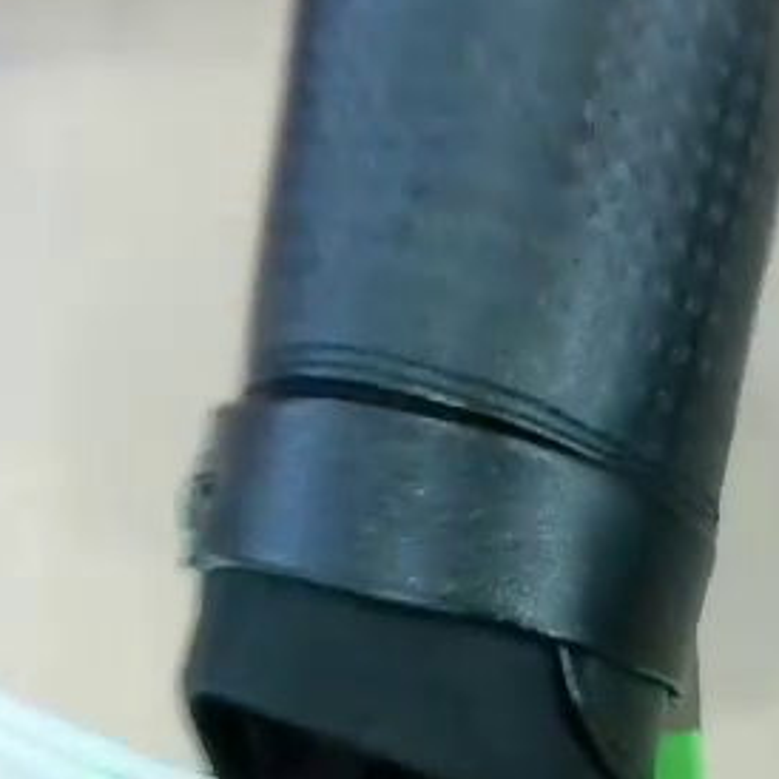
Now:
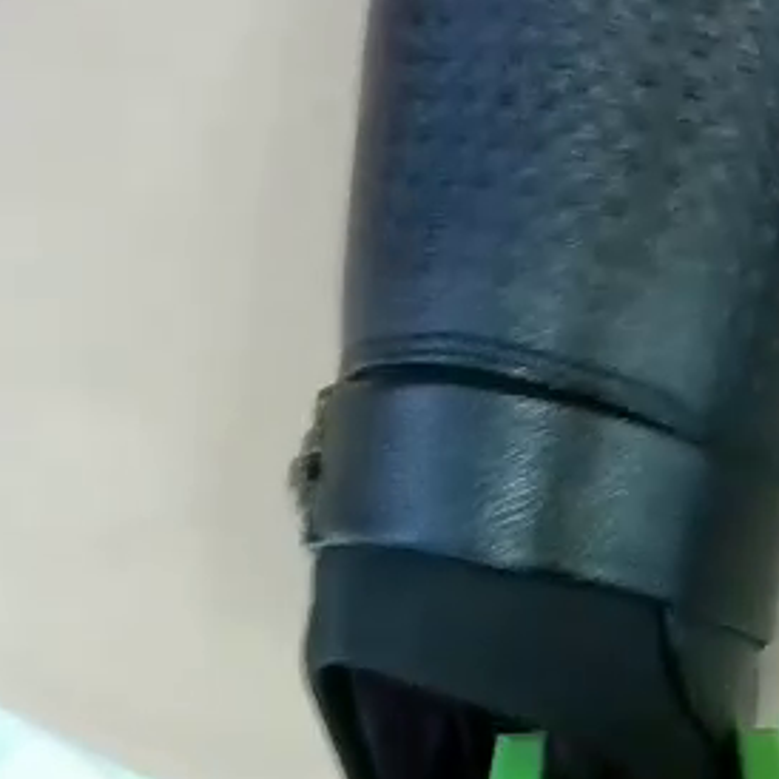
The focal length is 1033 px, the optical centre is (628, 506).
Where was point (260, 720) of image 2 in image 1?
[88, 622]
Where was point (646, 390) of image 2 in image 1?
moved
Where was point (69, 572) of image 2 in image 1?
out of view
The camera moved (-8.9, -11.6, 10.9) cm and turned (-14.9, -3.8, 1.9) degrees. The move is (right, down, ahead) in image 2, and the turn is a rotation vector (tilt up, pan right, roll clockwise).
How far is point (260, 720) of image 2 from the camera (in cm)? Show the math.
In image 1: (88, 622)
Lens distortion: too large to triangulate
Depth ≈ 30.3 cm
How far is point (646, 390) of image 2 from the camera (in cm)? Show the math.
In image 1: it moved, so can't triangulate
Depth ≈ 13.0 cm
